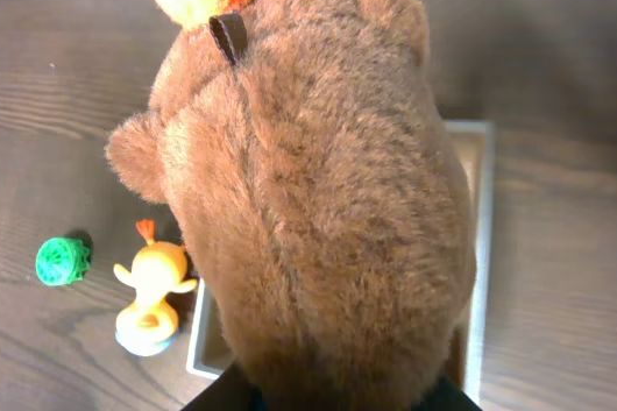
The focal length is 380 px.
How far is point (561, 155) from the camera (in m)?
0.309
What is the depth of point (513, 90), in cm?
32.7
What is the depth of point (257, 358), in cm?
6.4
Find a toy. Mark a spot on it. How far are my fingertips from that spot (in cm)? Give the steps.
Where the fingertips would meet: pixel (332, 338), depth ≈ 9.5 cm
Toy: pixel (148, 318), depth ≈ 33.8 cm
Ahead = object depth - fingertip depth = 33.8 - 9.5 = 24.3 cm
Right of the fingertips ≈ -16.6 cm
Down from the fingertips ≈ 7.2 cm
Distance = √(ahead² + right² + down²) = √(24.3² + (-16.6)² + 7.2²) = 30.3 cm
